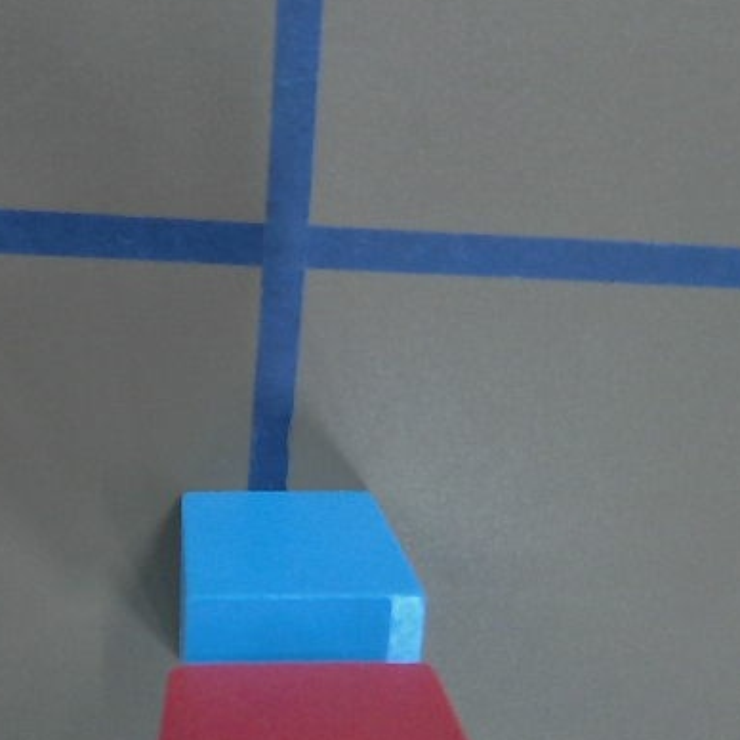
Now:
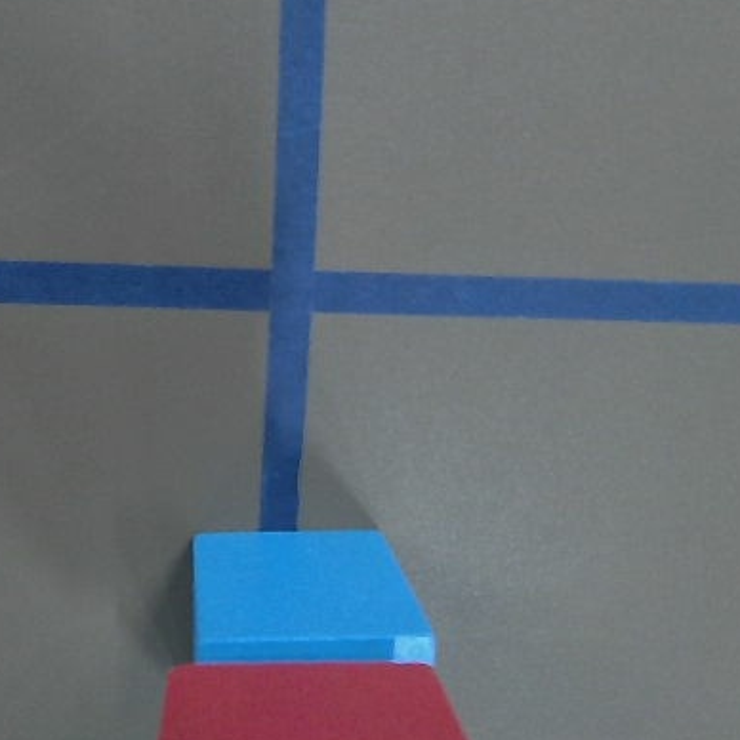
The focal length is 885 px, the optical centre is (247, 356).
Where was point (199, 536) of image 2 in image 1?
[187, 495]
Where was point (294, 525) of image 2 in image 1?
[284, 484]
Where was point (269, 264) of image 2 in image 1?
[263, 217]
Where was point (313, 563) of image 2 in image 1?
[303, 522]
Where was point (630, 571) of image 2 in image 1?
[619, 535]
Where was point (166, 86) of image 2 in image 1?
[160, 31]
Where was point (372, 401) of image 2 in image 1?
[365, 360]
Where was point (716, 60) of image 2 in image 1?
[721, 16]
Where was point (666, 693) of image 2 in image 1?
[651, 657]
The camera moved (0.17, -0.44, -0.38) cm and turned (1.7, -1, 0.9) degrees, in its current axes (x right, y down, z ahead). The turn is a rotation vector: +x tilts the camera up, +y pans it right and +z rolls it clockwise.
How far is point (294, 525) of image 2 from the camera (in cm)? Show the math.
Same point in image 1: (284, 484)
Lens distortion: small
Without the rotation = (284, 484) rotated by (-1.7, 1, -0.9) degrees = (302, 510)
Parallax in y = 510 - 525 = -15 px
Pixels from centre = 510 - 356 = 154 px
Depth = (focal length * move down - pixels from centre * move ahead) / parallax = (885 * (-0.44) - 154 * (-0.38)) / (-15) = (-389.4 - (-58.52)) / (-15) = -330.88 / (-15) = 22.1 cm
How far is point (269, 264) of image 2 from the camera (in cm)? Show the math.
Same point in image 1: (263, 217)
Lens distortion: small
Without the rotation = (263, 217) rotated by (-1.7, 1, -0.9) degrees = (276, 243)
Parallax in y = 243 - 264 = -21 px
Pixels from centre = 243 - 356 = -113 px
Depth = (focal length * move down - pixels from centre * move ahead) / parallax = (885 * (-0.44) - (-113) * (-0.38)) / (-21) = (-389.4 - 42.94) / (-21) = -432.34 / (-21) = 20.6 cm
